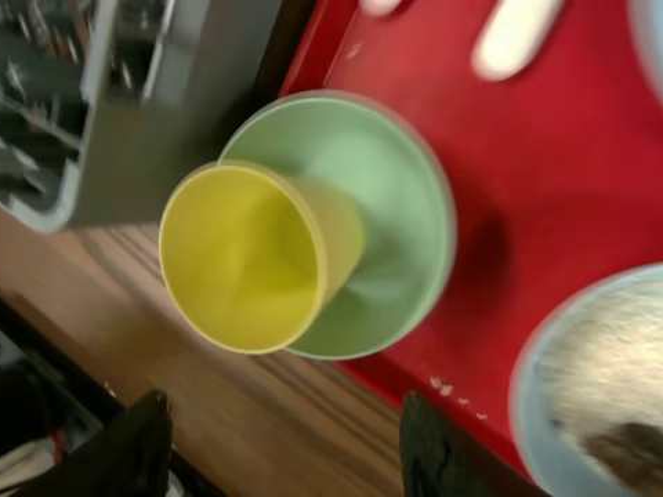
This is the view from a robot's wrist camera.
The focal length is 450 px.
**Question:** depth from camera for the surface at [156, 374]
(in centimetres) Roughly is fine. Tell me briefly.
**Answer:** The camera is separated from the surface at [156, 374] by 32 cm.

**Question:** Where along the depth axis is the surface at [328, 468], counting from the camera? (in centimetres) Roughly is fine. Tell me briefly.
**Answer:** The surface at [328, 468] sits 28 cm from the camera.

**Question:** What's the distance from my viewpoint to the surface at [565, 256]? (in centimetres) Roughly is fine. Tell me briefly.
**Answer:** Relative to the camera, the surface at [565, 256] sits at a depth of 21 cm.

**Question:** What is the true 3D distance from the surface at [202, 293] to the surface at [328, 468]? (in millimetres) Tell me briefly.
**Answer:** The real-world distance between the surface at [202, 293] and the surface at [328, 468] is approximately 152 mm.

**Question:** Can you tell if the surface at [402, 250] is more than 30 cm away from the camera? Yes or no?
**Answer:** no

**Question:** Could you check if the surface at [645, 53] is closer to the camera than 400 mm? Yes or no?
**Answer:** yes

